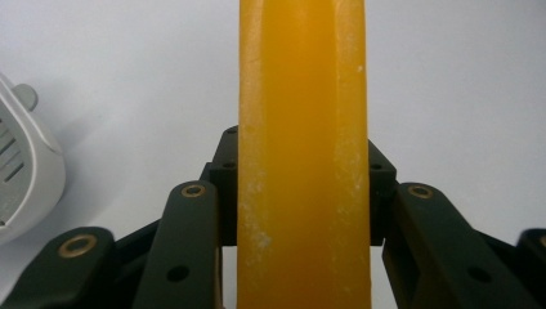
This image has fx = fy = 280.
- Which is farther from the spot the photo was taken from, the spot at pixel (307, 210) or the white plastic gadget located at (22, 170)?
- the white plastic gadget located at (22, 170)
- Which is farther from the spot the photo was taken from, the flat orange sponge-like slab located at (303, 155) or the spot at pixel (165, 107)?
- the spot at pixel (165, 107)
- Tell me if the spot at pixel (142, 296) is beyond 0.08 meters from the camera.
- no
